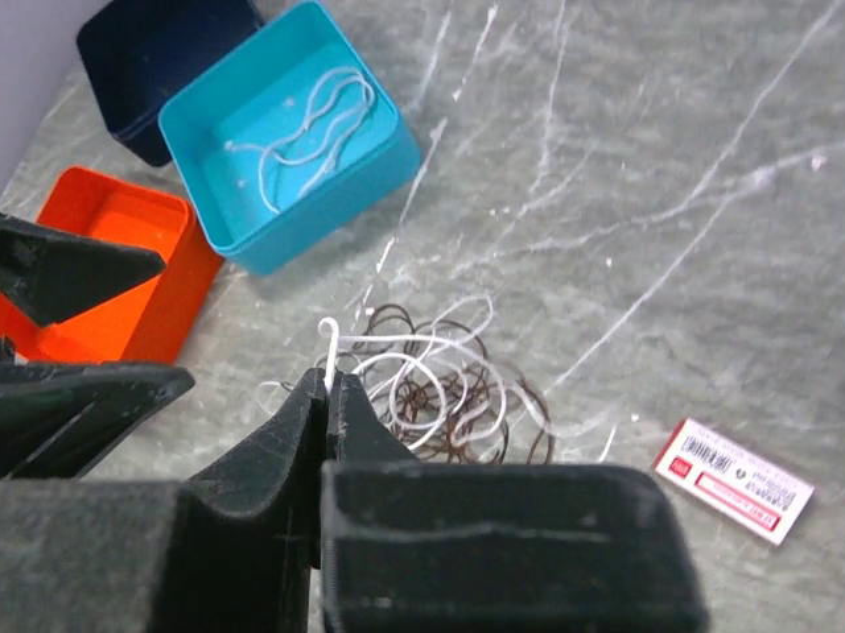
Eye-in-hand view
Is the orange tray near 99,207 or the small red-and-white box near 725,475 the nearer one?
The small red-and-white box.
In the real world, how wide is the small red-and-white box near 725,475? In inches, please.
1.5 in.
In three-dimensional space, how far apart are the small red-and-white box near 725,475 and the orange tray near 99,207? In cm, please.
59.4 cm.
